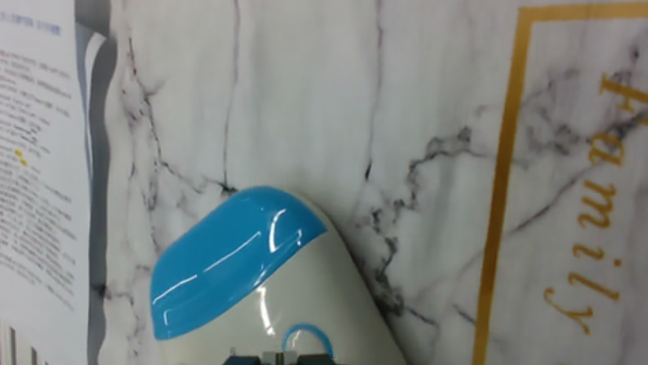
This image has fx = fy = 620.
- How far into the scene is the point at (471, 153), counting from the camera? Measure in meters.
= 0.252
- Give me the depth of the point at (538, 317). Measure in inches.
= 9.6
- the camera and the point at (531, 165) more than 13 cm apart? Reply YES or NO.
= YES
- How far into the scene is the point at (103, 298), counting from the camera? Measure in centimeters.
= 44.6
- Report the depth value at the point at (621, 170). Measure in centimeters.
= 21.9
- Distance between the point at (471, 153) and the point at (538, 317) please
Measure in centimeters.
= 6.8
